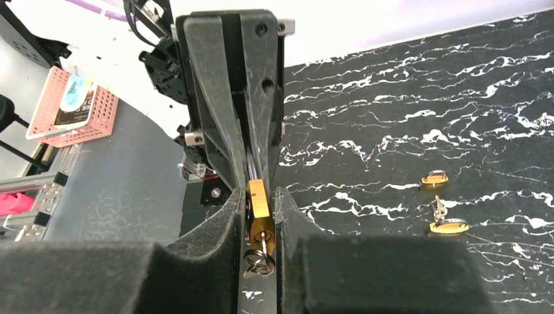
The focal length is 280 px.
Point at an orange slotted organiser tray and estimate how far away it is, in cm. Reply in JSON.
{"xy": [98, 127], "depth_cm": 74.0}
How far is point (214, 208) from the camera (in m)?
0.557
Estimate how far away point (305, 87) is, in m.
0.647
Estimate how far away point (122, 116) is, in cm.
79.8
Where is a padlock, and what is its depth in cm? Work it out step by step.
Location: (435, 180)
Edges: (421, 180), (447, 180)
Size in pixels = 447 - 421 = 26 px
True size ~ 3.8 cm
Depth = focal length * true size / size in pixels = 280 * 3.8 / 26 = 40.9 cm
